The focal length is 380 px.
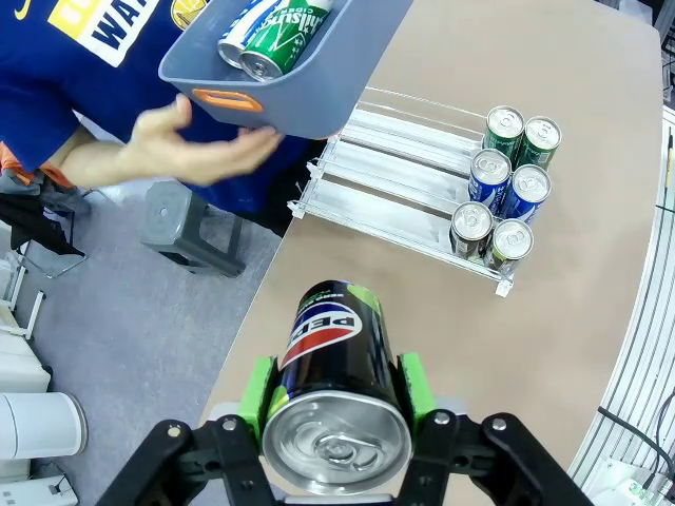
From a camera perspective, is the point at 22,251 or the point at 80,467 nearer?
the point at 80,467

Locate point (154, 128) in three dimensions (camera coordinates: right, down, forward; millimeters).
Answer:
(-193, -134, 350)

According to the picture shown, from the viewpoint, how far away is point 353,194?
638 mm

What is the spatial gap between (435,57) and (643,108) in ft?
1.44

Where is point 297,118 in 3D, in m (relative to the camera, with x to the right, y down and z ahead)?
(-0.037, -0.126, 0.331)

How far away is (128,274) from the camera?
1.86 metres

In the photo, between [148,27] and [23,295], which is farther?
[23,295]

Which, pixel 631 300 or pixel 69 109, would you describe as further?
pixel 631 300

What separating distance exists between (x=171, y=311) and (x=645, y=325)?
6.050ft

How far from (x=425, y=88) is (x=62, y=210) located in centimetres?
227.0

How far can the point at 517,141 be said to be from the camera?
0.46 meters

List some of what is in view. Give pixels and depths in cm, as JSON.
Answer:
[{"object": "dark Pepsi can", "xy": [333, 358], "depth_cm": 13.5}]

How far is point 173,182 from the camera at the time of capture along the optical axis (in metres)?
1.38

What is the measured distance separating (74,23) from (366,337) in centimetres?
47.0

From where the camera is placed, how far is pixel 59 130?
0.40 meters

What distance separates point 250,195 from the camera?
72.7cm

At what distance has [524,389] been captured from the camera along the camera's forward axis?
1.633 ft

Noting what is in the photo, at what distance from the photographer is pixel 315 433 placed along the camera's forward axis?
0.12 metres
